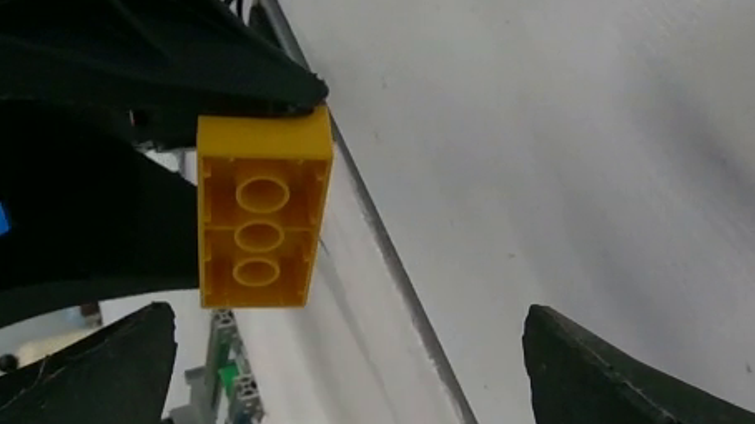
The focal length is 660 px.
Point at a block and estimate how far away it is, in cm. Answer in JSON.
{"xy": [263, 168], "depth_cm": 15.4}
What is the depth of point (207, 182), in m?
0.15
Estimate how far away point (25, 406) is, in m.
0.09
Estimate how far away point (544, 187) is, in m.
0.32
